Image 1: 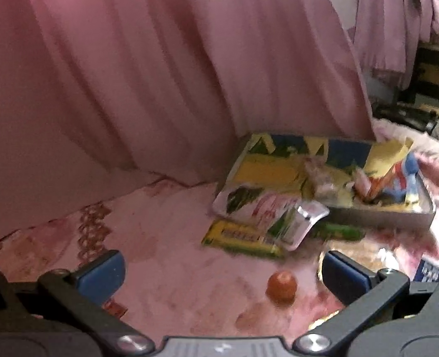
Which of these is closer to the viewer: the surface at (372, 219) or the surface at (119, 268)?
surface at (119, 268)
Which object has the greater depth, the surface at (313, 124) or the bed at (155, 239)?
surface at (313, 124)
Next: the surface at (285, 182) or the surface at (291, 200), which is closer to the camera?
surface at (291, 200)
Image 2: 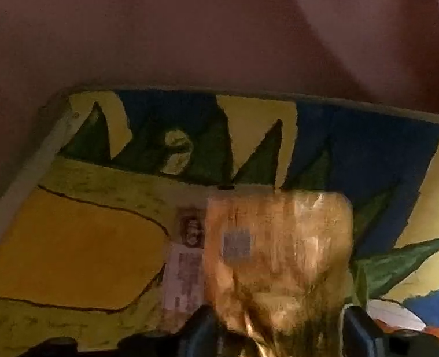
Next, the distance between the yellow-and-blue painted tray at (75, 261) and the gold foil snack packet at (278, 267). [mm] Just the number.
142
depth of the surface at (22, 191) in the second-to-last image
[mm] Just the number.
457
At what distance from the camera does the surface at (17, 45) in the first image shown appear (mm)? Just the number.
428
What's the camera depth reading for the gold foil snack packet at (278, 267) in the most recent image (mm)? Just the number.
146
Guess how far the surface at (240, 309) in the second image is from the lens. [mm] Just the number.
142
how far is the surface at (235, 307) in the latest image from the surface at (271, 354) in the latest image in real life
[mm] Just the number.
20
